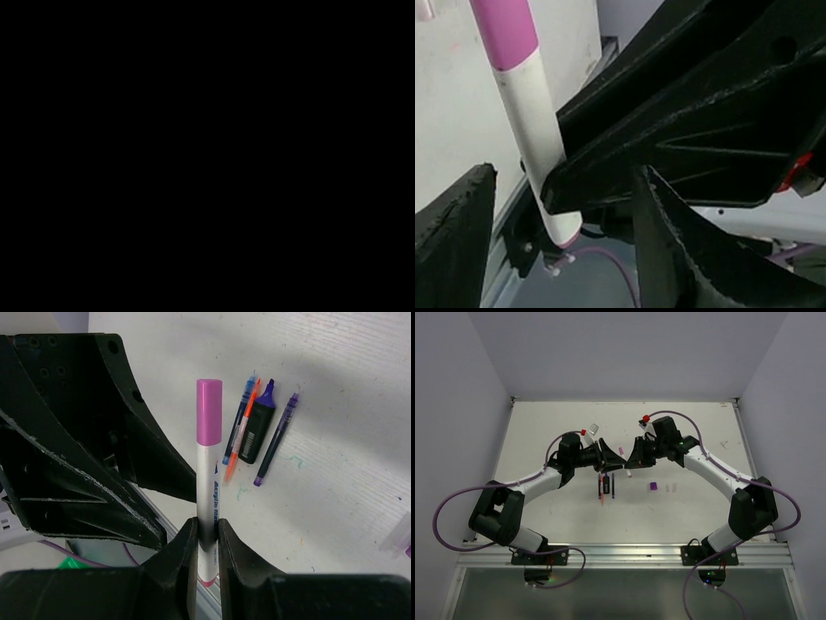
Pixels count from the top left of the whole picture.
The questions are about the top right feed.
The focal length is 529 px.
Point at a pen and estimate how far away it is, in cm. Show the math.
Position in the image: (526, 105)
Opposite edges: (500, 94), (545, 80)
Size in the image = √((545 − 500)² + (94 − 80)²) = 47 px
Actual size ≈ 1.1 cm
Depth = focal length × actual size ÷ size in the image = 529 × 1.1 ÷ 47 = 12.4 cm
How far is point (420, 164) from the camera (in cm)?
37.1
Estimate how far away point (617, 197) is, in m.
0.160
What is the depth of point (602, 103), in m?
0.165
